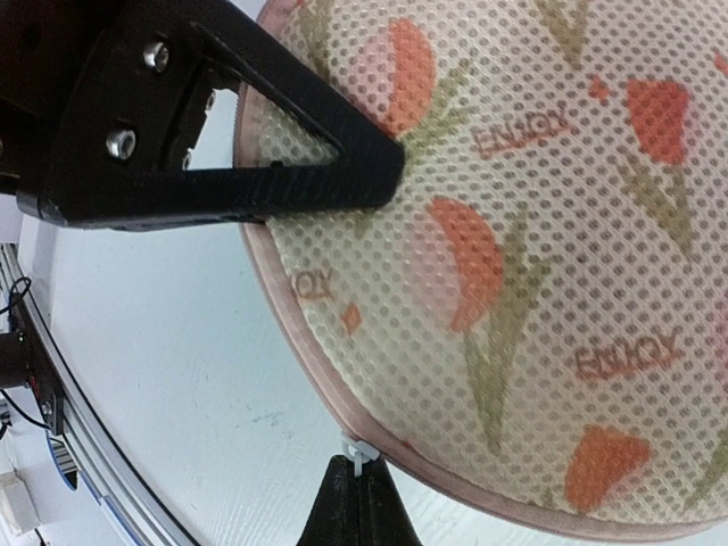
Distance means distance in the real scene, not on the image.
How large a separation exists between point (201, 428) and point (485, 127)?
0.696 ft

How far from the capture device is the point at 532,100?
0.241 ft

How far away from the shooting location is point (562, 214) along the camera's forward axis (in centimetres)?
7.2

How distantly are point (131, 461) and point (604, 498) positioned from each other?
31.9cm

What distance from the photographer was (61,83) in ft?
0.19

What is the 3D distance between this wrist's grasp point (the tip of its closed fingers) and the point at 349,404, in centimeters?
1.9

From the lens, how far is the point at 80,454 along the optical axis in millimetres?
286

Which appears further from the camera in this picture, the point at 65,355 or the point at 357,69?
the point at 65,355

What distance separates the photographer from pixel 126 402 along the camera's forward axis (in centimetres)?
24.9

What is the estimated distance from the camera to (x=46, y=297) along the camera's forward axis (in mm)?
340

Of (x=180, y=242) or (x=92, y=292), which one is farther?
(x=92, y=292)

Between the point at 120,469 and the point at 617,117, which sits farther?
the point at 120,469

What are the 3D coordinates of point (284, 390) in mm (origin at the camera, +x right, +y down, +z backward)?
(-33, 54, -174)

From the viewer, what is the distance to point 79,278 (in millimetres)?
287

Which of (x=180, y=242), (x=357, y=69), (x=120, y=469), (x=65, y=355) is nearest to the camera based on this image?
(x=357, y=69)

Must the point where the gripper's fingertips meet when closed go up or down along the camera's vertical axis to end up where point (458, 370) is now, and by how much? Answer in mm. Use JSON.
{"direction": "up", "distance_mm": 30}

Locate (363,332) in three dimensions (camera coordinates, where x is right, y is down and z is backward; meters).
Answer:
(0.002, 0.014, -0.096)

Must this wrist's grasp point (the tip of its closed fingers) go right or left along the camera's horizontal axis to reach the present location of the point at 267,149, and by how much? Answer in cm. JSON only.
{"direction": "left", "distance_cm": 2.5}

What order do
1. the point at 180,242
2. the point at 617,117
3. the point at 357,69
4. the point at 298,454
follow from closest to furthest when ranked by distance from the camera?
the point at 617,117, the point at 357,69, the point at 298,454, the point at 180,242

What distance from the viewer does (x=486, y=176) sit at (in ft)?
0.27

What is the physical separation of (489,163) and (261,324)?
0.13 m

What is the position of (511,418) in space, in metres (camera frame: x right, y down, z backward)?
(0.033, 0.030, -0.075)

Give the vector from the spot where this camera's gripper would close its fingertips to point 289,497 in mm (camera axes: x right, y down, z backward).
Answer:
(-34, 63, -82)

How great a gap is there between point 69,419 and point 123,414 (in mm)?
110

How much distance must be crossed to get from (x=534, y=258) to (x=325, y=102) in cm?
5.8

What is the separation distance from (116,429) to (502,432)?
1.012ft

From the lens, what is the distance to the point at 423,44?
8.4 cm
